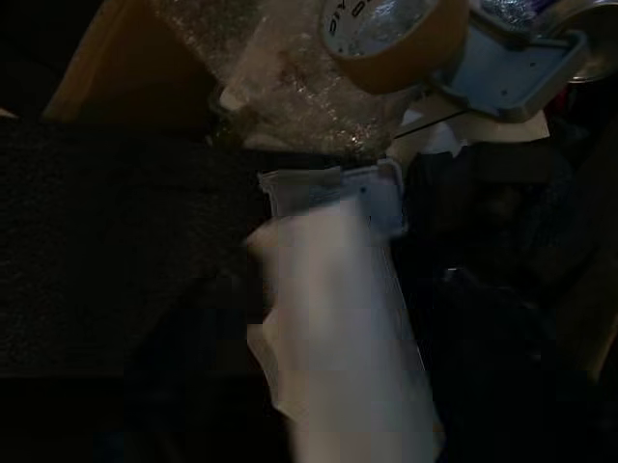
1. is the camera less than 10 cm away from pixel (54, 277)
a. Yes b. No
b. No
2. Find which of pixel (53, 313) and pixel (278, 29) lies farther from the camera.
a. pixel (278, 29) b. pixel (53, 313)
a. pixel (278, 29)
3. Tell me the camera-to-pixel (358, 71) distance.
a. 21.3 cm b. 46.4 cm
a. 21.3 cm
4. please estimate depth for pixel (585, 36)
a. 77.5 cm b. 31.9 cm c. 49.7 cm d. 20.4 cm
d. 20.4 cm
